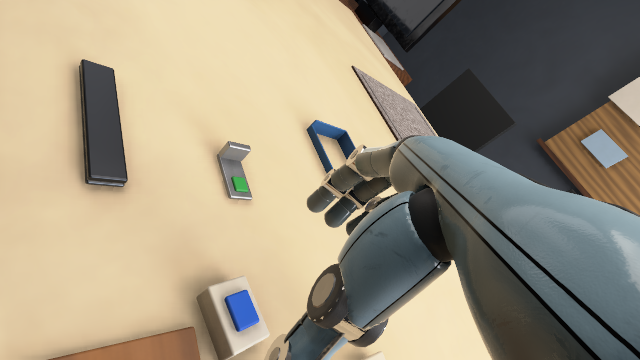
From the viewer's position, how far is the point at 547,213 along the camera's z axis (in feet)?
0.217

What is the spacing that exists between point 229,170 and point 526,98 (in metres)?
3.540

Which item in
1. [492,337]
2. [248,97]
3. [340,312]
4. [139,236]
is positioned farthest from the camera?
[248,97]

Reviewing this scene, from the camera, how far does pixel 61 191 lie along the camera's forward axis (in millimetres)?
227

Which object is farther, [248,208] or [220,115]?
[220,115]

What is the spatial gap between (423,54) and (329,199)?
4131mm

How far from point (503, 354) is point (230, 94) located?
0.434 metres

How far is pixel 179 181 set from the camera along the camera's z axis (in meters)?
0.299

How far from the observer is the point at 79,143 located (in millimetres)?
256

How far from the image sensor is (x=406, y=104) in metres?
1.132

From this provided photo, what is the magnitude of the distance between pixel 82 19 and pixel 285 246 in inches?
12.25

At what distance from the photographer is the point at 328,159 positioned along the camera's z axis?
49.1cm

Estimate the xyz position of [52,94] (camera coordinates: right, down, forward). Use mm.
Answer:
(-215, -69, 265)

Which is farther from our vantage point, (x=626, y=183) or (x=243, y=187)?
(x=626, y=183)

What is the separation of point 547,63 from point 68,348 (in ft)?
12.521

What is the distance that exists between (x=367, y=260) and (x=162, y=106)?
1.019ft

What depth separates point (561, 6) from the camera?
302.0 centimetres

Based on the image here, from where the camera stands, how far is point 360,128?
0.703m

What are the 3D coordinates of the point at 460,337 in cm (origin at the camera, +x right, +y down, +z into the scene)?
(20.2, 22.6, 47.4)

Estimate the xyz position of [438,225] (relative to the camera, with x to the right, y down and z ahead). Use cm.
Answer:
(3.6, 1.4, 10.0)

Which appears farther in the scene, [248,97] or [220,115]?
[248,97]

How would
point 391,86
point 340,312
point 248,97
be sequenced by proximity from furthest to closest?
point 391,86 > point 248,97 > point 340,312

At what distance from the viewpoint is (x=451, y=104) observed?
2080 millimetres
